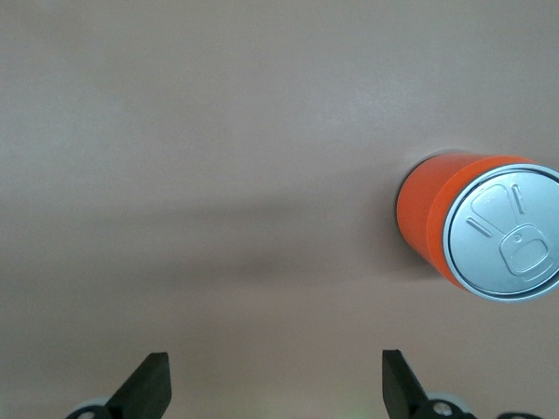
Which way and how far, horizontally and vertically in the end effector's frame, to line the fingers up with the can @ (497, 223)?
You'd move 24.0 centimetres right and 3.3 centimetres up.
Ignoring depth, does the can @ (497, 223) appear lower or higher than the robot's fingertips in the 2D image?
The can @ (497, 223) is higher in the 2D image.
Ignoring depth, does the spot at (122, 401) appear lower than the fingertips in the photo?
Yes.
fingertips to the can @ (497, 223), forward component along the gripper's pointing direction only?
25.1 centimetres from the fingertips.
